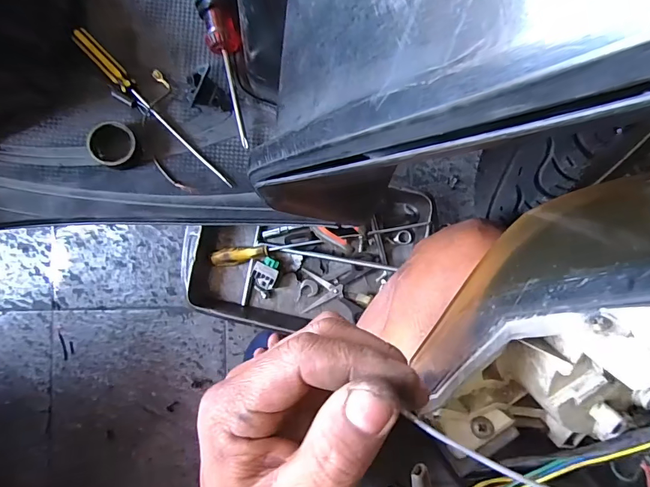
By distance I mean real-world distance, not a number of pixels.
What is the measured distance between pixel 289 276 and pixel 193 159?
11.61 inches

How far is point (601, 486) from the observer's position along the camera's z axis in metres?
0.232

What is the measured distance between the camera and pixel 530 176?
0.947 feet

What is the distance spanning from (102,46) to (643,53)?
1.327ft

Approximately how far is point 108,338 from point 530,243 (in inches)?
25.63

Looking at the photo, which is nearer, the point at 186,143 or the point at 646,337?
the point at 646,337

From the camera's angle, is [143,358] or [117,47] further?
[143,358]

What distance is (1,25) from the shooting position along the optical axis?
0.305 m

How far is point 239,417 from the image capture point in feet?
0.489

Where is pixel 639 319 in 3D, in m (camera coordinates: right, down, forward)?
(0.107, 0.026, 0.133)

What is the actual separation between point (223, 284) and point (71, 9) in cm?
39.3

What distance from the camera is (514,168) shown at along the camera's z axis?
0.290 meters

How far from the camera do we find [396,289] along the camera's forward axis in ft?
1.044

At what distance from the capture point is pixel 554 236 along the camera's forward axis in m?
0.198

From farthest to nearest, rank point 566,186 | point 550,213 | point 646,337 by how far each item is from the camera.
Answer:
point 566,186, point 550,213, point 646,337

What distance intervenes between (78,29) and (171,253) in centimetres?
36.1

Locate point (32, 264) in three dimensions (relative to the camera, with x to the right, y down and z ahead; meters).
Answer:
(-0.493, 0.035, 0.660)

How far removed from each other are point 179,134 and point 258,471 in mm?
301

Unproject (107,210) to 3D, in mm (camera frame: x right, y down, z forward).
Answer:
(-195, -29, 351)

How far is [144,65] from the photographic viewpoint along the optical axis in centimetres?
35.9

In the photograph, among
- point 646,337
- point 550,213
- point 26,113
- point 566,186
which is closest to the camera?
point 646,337

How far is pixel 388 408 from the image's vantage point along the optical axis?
13.3cm
